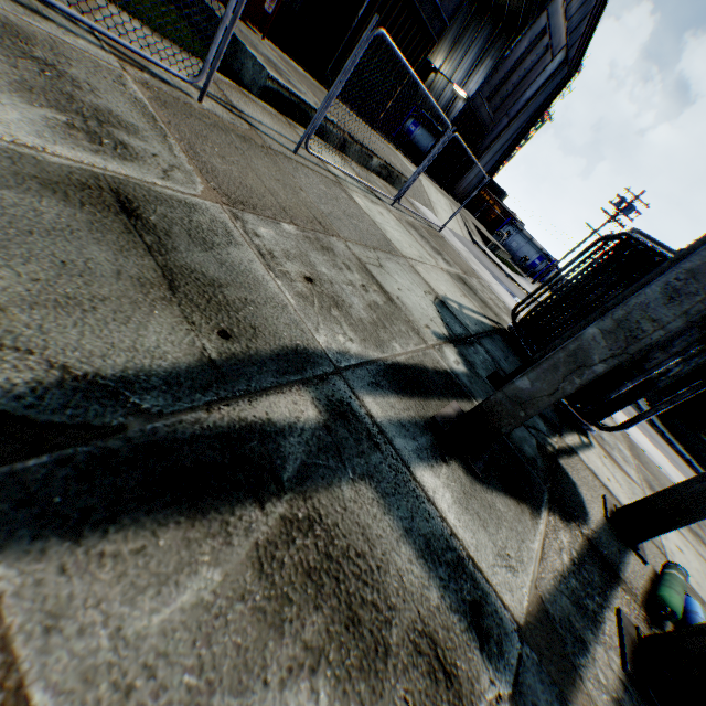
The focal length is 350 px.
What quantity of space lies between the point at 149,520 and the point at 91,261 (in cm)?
136

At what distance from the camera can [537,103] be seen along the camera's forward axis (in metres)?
25.5

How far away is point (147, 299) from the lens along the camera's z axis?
1898 mm

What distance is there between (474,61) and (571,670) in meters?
37.8

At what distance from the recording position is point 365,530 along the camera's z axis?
1840mm

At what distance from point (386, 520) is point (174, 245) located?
218cm

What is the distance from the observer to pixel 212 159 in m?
3.69

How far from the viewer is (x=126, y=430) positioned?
4.58 feet

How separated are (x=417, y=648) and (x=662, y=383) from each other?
6.47 m

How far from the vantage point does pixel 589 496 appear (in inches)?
175

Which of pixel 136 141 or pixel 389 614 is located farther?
pixel 136 141

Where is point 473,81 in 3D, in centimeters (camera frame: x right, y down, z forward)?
(993, -2236, 2903)

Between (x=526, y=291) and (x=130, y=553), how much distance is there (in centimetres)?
2451

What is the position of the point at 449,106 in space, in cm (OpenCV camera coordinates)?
(839, -2143, 3069)

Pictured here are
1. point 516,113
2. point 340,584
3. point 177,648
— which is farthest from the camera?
point 516,113

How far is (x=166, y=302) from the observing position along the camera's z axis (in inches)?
77.6

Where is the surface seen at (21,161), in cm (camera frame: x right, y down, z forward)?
(-184, -106, 196)

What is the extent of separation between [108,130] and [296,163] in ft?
11.4

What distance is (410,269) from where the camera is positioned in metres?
6.14

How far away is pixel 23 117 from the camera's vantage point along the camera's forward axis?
2209 mm

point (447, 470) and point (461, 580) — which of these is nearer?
point (461, 580)

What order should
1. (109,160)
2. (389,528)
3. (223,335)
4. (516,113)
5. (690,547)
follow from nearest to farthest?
(389,528), (223,335), (109,160), (690,547), (516,113)

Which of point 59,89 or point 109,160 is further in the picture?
point 59,89
